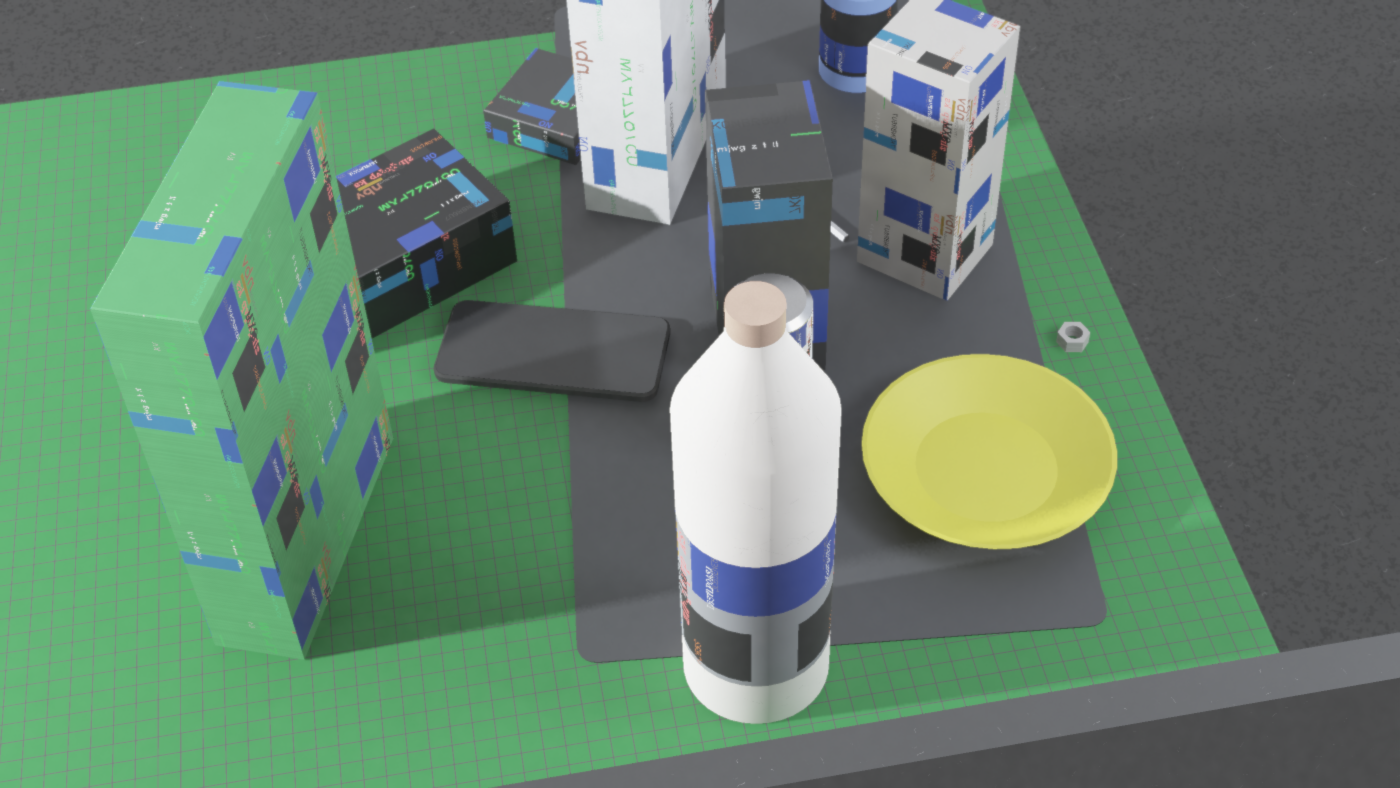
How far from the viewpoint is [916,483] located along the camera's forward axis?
1.255m

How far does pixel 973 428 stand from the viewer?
50.67 inches

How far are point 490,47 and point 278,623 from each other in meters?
0.597

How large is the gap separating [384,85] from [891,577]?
24.25 inches

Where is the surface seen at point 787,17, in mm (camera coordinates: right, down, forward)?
(72, -309, 1590)

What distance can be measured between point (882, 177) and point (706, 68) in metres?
0.195

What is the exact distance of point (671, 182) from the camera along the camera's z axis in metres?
1.408

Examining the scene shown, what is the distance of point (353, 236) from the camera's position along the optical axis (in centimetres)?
134.1

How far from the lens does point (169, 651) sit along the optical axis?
119.0 centimetres

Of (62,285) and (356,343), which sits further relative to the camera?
(62,285)

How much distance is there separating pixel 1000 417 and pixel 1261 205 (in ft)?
3.804

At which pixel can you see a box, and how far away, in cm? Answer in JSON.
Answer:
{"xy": [538, 108], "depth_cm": 147.6}

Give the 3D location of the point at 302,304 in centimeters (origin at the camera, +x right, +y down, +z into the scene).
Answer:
(-22.5, -5.1, 109.7)

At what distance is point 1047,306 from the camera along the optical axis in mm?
1367

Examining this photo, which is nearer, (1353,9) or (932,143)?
(932,143)

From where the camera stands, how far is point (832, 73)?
4.988 ft

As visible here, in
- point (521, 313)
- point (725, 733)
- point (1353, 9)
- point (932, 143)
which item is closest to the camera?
point (725, 733)

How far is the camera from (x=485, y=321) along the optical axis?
1.357m
